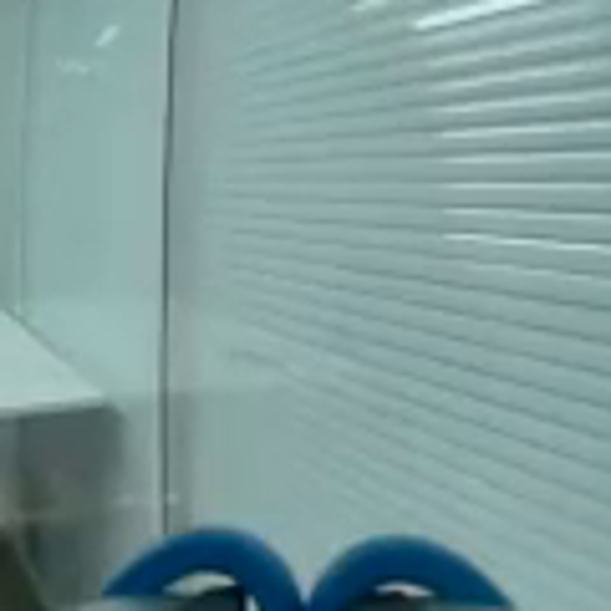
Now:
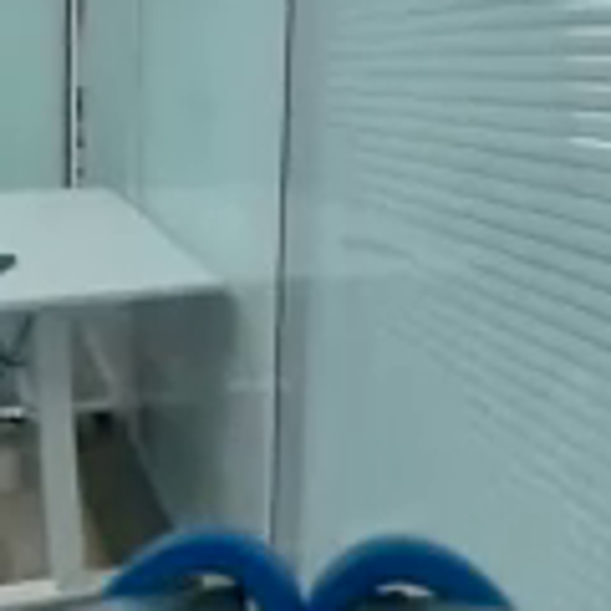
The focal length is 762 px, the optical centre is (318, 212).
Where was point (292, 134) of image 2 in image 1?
[179, 244]
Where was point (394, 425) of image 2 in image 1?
[288, 523]
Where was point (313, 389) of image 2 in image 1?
[207, 494]
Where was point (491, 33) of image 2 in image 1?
[361, 144]
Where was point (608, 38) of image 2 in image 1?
[466, 146]
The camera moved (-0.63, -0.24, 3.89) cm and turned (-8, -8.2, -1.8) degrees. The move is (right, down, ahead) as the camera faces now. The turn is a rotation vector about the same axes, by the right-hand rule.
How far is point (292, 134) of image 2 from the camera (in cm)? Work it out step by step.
Match in image 1: (179, 244)
Lens distortion: small
With the camera's turn undone = (179, 244) rotated by (8, 8.2, 1.8) degrees = (290, 135)
Parallax in x = 290 - 292 = -2 px, too small to triangulate
Estimated depth: about 112.1 cm
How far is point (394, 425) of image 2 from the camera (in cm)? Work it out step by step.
Match in image 1: (288, 523)
Lens distortion: too large to triangulate
Estimated depth: about 88.2 cm
